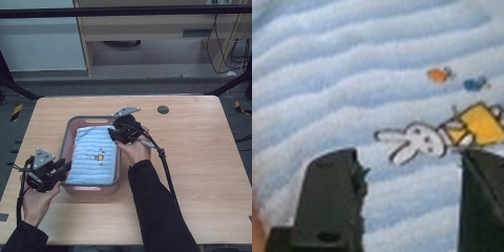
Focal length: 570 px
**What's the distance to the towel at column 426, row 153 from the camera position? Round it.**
About 9 in

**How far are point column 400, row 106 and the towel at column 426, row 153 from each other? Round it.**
About 1 in

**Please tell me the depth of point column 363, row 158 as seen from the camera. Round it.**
About 9 in

